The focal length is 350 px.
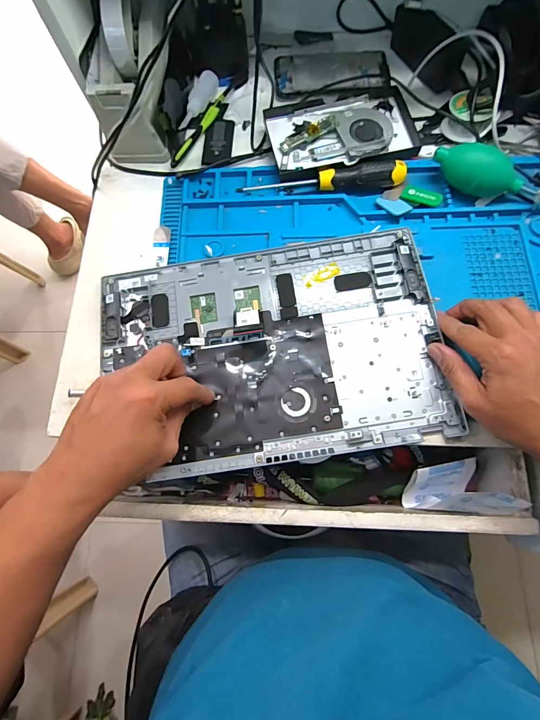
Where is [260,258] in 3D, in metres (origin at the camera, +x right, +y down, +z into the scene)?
(-0.011, -0.116, 0.400)

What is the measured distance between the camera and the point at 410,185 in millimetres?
428

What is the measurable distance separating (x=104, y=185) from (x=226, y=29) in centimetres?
26.3

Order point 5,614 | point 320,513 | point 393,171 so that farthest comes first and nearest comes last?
point 393,171 > point 320,513 > point 5,614

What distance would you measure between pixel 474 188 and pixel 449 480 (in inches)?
13.30

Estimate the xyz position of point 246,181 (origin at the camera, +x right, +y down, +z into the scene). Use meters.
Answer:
(-0.030, -0.226, 0.442)

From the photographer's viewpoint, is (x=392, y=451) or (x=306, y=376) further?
(x=392, y=451)

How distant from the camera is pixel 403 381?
1.179 feet

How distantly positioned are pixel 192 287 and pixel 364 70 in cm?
40.2

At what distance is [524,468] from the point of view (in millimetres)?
363

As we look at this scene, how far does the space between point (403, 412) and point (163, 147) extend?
436 mm

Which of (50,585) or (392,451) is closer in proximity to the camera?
(50,585)

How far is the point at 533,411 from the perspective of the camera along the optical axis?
280 millimetres

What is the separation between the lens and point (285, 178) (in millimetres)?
428

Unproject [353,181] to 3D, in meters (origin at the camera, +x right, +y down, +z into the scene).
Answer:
(0.101, -0.215, 0.419)

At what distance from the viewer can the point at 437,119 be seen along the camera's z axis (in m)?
0.453

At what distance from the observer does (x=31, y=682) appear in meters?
0.975

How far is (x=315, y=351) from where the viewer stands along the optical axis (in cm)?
37.1

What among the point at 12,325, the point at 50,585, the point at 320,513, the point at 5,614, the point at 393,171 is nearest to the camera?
the point at 5,614

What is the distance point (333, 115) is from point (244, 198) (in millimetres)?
154

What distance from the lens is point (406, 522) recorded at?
34.9cm

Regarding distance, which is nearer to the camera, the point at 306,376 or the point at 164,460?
the point at 164,460

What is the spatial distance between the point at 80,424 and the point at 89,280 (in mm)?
215
